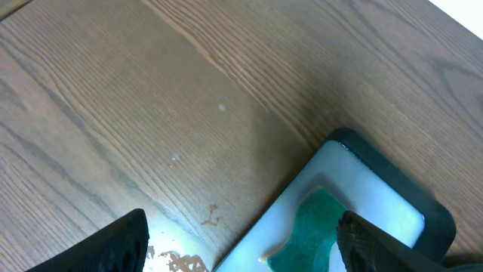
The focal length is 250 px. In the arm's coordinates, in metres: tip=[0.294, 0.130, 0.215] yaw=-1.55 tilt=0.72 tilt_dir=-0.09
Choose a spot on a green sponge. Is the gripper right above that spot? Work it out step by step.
Green sponge: pixel (303, 255)
Going straight down, the gripper lands at: (225, 208)
Offset right in the picture ≈ 0.088 m
Offset up in the picture ≈ -0.051 m
Picture right, in the arm's axes = (cos(yaw), sin(yaw)) = (cos(-1.55), sin(-1.55)) = (0.021, -1.000)
Picture up, in the arm's axes = (-sin(yaw), cos(yaw)) = (1.000, 0.021)
Move = offset right × picture right + offset up × picture up = 0.088 × (0.021, -1.000) + (-0.051) × (1.000, 0.021) = (-0.049, -0.089) m
New position = tip + move = (0.294, 0.130) + (-0.049, -0.089) = (0.245, 0.041) m
Length of the move = √((-0.049)² + (-0.089)²) = 0.102 m
Lined up (within 0.02 m)? 0.102 ≥ 0.02, so no
